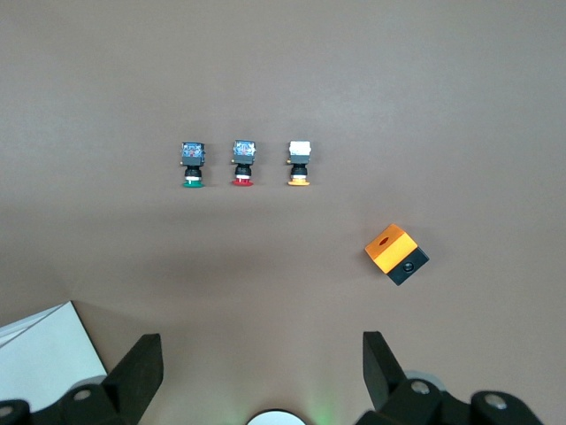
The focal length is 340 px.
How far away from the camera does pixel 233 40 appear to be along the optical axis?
1.922ft

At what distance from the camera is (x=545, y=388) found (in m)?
0.705

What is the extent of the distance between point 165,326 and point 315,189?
16.03 inches

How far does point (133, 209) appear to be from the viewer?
0.645 m

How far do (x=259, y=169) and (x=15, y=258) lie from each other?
0.512 metres

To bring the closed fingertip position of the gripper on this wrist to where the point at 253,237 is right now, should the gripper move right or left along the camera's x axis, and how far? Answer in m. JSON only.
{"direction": "left", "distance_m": 0.049}

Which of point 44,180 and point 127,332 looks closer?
point 44,180

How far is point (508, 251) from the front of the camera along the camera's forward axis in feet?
2.131

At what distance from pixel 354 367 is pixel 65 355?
55.3cm

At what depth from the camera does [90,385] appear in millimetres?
112

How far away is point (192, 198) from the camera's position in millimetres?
640

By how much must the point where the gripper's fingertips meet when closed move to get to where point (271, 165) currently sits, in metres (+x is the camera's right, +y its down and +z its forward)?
(-0.015, -0.149, 0.463)

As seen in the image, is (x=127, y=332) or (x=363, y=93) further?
(x=127, y=332)

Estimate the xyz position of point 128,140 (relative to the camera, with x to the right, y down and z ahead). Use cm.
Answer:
(-28.5, -13.4, 62.1)

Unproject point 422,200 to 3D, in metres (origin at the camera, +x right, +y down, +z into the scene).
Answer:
(0.255, -0.025, 0.633)

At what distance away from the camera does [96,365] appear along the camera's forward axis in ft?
2.241

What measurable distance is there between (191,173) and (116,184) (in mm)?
154

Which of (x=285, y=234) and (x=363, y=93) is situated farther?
(x=285, y=234)

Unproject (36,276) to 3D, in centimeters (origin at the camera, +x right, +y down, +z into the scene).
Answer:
(-49.2, 12.4, 67.1)

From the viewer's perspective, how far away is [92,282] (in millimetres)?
673

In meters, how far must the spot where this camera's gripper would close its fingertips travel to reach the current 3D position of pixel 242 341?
0.572

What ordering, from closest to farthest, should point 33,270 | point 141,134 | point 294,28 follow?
1. point 294,28
2. point 141,134
3. point 33,270

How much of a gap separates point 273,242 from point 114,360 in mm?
420

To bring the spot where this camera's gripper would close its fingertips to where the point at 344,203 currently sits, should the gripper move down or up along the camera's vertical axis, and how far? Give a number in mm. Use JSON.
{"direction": "up", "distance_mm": 80}

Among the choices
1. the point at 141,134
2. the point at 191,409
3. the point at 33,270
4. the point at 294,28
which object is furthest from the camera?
the point at 191,409

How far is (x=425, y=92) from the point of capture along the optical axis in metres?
0.597

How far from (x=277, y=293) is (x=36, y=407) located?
42.5cm
